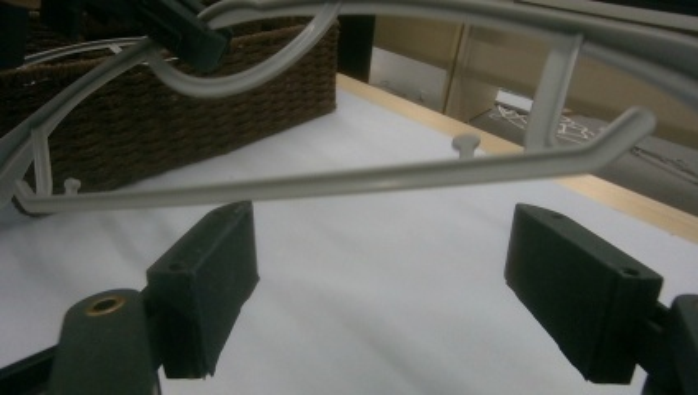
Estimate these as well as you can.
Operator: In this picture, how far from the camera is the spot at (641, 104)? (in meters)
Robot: 1.341 meters
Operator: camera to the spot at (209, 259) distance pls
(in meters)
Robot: 0.072 meters
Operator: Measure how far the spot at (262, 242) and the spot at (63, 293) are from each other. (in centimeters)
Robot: 14.4 centimeters
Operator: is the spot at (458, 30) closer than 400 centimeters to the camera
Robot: yes
